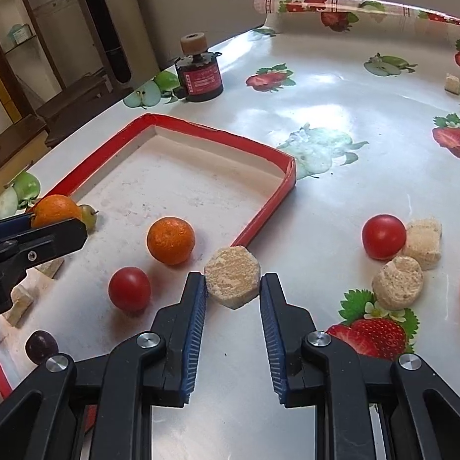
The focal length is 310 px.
Does the orange at (171, 236) fit in 3.2 inches of space side to side?
=> Yes.
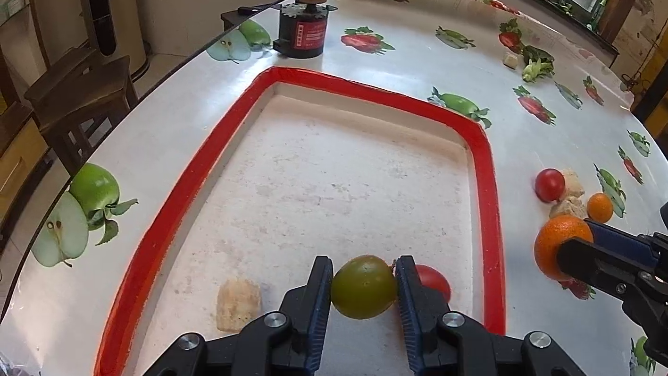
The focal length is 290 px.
Does the small green fruit at (363, 289) fit in 0.5 inches of space side to side?
=> No.
